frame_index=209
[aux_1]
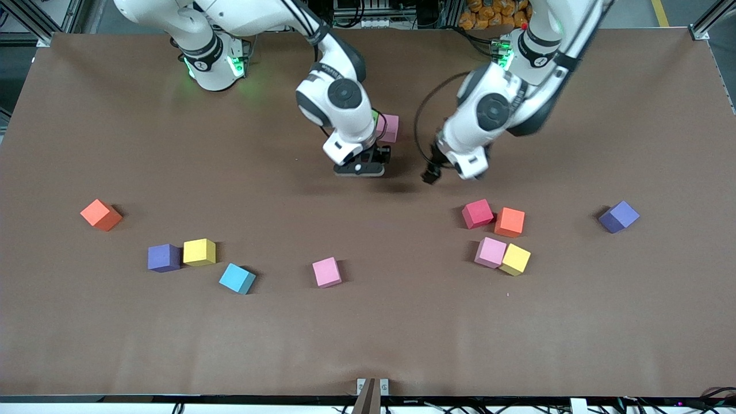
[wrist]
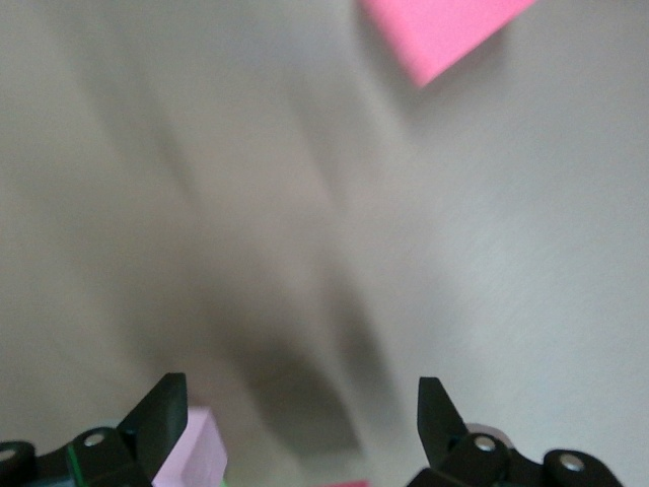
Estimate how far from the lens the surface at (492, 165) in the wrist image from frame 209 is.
Approx. 24 centimetres

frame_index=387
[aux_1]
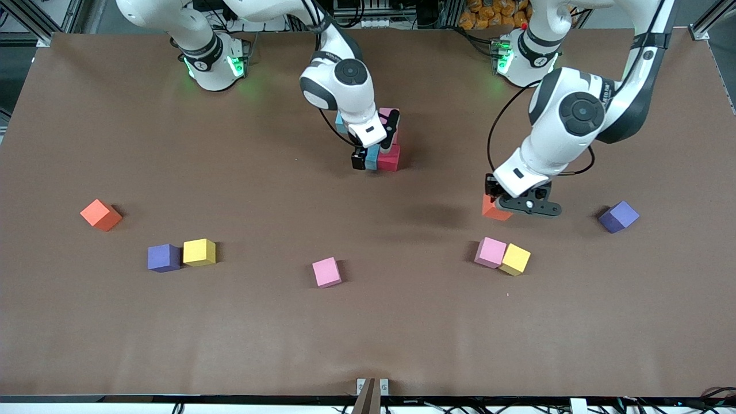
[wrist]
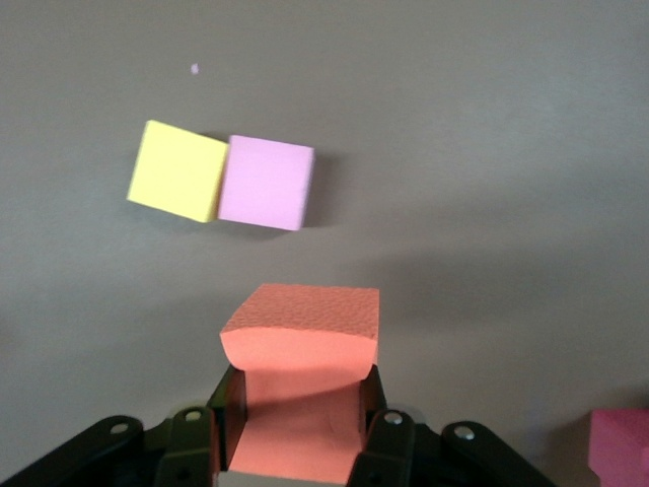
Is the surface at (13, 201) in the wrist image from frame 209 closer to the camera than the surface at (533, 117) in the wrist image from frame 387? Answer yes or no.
Yes

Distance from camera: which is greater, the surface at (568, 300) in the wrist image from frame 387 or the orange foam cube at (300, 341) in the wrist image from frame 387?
The surface at (568, 300) in the wrist image from frame 387

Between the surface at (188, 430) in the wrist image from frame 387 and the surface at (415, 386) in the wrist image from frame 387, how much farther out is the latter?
Approx. 26 centimetres

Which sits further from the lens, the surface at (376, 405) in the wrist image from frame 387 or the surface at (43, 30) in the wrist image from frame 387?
The surface at (43, 30) in the wrist image from frame 387

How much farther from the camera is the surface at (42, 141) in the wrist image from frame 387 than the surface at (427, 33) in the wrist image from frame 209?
18 centimetres

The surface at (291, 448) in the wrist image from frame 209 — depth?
Approx. 34 centimetres

